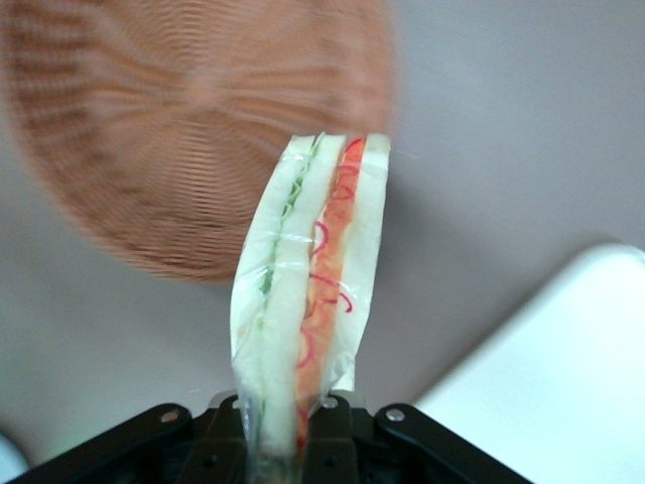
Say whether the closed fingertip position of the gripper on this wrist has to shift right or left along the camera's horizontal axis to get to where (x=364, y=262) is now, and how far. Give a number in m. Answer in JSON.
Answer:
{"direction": "right", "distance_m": 0.026}

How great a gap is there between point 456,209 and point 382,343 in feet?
0.456

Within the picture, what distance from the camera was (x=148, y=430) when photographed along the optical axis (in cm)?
10.3

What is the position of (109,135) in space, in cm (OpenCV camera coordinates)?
(-18.3, -9.5, 33.0)

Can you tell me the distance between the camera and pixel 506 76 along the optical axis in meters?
0.279

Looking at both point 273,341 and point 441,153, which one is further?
point 441,153

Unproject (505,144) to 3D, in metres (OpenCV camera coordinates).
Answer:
(0.136, -0.077, 0.293)

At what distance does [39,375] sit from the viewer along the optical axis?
45.0cm

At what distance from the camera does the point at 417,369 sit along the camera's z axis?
0.364m

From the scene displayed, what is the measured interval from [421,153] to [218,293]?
8.86 inches

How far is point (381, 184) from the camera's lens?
0.496ft

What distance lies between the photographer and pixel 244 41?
29.2cm

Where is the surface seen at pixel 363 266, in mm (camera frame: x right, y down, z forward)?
(13, 7, 134)

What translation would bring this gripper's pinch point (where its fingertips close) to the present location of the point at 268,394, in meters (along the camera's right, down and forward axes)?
(-0.004, -0.010, -0.052)

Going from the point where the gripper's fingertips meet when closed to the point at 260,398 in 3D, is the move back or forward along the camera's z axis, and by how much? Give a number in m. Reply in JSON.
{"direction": "back", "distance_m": 0.052}

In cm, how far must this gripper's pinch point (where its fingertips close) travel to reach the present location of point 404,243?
19.2

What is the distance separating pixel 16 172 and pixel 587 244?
510mm

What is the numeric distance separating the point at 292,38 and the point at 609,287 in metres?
0.312

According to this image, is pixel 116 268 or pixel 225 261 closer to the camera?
pixel 225 261

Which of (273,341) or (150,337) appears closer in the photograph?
(273,341)

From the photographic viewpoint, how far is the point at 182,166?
0.329m

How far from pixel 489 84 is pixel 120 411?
0.498m

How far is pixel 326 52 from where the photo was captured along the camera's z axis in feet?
0.931

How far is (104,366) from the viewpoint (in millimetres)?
429

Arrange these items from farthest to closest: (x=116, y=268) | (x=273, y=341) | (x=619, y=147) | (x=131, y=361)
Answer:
(x=131, y=361) > (x=116, y=268) > (x=619, y=147) > (x=273, y=341)

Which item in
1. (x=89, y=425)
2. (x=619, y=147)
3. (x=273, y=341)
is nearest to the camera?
(x=273, y=341)

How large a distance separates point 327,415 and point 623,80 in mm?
306
